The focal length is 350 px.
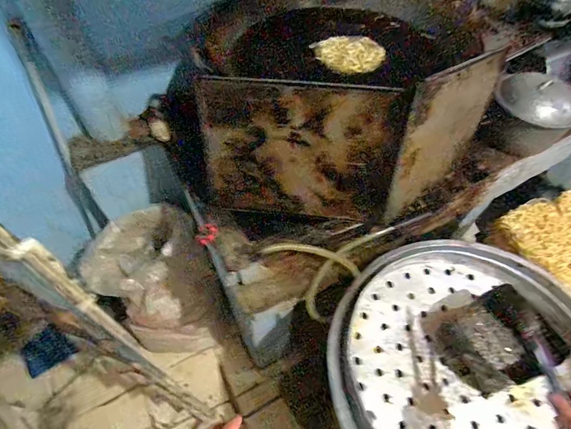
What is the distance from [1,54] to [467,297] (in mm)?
1544

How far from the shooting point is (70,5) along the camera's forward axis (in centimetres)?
93.0

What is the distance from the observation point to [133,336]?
52.54 inches

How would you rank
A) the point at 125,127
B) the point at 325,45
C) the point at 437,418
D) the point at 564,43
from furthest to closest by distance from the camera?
the point at 564,43 → the point at 125,127 → the point at 325,45 → the point at 437,418

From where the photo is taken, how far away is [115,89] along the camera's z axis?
1.080 metres

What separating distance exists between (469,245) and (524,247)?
15.5 centimetres

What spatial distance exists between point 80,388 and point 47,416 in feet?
0.432

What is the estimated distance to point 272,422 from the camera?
126.5 cm

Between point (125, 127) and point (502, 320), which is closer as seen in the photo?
point (502, 320)

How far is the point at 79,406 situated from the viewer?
4.219 feet

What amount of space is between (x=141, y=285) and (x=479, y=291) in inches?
41.22

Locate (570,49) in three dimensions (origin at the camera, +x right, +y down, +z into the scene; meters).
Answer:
(0.991, -0.572, 1.223)

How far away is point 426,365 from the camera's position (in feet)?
2.709

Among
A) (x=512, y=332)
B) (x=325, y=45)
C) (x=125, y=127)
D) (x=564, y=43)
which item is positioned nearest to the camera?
(x=512, y=332)

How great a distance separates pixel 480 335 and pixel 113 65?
1.259 metres

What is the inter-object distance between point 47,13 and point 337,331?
1085mm

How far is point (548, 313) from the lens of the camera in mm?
860

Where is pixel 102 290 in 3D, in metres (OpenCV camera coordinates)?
(-0.625, 0.259, 1.203)

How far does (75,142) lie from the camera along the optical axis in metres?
1.068

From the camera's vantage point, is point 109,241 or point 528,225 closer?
point 528,225

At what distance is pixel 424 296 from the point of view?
916mm

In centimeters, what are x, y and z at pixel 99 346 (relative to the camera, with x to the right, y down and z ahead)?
(-70.8, 50.3, 133.8)

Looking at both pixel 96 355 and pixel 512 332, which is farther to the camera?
pixel 96 355
